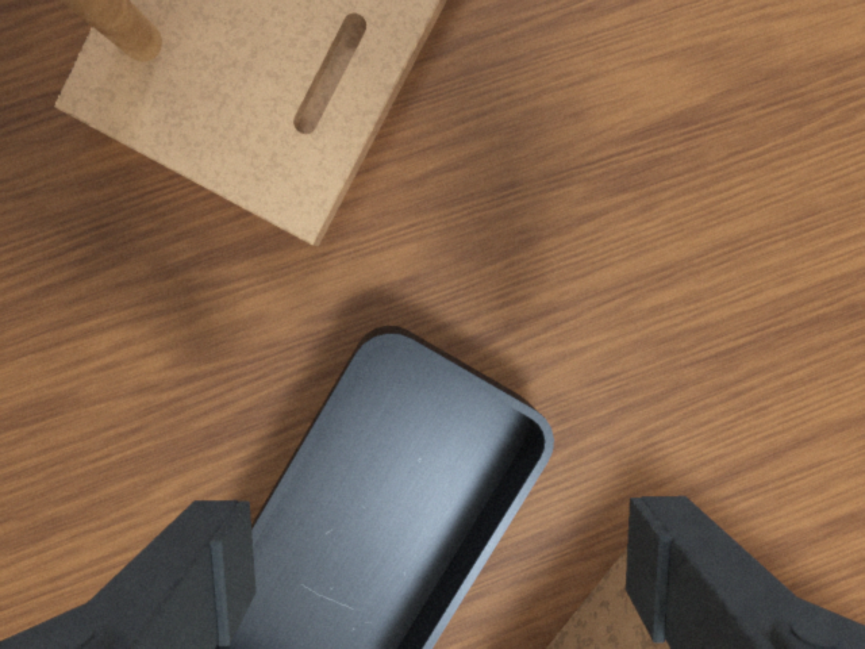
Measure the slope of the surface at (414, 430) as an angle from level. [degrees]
0°.

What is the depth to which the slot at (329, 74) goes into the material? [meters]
0.007 metres.

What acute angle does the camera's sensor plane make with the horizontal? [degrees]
9°.

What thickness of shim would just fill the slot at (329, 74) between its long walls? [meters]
0.006 metres.

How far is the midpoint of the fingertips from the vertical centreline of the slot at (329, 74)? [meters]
0.103 metres.

